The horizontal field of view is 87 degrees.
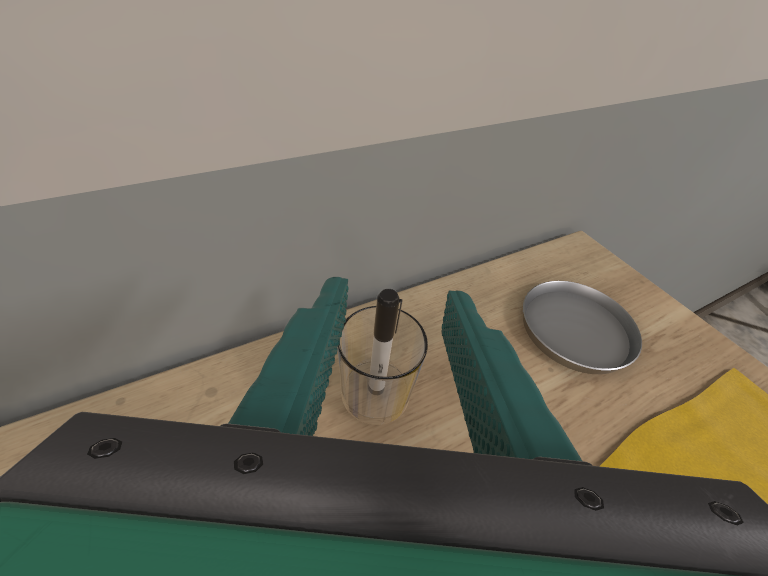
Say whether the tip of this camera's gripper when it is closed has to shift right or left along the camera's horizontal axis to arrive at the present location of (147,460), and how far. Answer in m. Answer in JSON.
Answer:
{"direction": "left", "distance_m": 0.045}

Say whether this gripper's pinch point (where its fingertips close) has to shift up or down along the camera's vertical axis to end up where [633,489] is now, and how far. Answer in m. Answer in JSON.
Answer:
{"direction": "down", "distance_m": 0.027}

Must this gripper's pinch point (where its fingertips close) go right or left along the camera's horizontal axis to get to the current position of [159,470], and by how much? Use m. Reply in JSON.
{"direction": "left", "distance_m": 0.042}

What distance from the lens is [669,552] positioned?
2.40 inches

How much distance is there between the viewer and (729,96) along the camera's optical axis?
645mm

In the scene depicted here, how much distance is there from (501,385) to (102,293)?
0.36m

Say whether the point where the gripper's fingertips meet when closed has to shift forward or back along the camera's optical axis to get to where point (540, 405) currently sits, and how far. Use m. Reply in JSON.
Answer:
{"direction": "back", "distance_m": 0.094}

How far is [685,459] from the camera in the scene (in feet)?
1.28

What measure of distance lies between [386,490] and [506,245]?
1.929 ft

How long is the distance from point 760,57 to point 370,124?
669 millimetres

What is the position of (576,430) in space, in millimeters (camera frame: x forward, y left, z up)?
(408, -195, -144)

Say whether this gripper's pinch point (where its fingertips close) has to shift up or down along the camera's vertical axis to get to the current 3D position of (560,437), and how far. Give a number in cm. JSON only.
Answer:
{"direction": "down", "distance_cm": 2.8}

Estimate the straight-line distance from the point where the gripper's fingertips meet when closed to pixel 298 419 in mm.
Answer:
116

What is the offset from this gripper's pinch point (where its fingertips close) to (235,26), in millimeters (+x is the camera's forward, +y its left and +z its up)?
(57, 104, 182)

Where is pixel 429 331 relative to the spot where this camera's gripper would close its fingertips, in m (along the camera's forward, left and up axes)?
(0.275, -0.049, -0.043)

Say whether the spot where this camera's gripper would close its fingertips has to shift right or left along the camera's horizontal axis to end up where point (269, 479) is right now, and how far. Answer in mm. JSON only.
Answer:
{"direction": "left", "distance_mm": 25}

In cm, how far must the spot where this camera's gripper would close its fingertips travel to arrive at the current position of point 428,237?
31.5

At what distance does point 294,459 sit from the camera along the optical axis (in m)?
0.07

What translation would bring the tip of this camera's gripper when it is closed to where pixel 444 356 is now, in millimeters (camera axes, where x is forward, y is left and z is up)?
(251, -63, -69)

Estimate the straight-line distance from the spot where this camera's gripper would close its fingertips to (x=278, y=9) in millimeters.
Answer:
220
